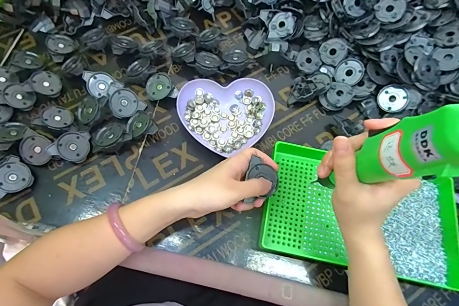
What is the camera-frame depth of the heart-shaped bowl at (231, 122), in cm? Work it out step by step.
Opposite edges: (176, 110), (275, 110)
Actual size across the line of sight ≈ 15.7 cm
Size in the image = 275 - 176 = 99 px
Focal length ≈ 280 px
Depth = focal length · actual size / size in the image = 280 · 15.7 / 99 = 44.4 cm
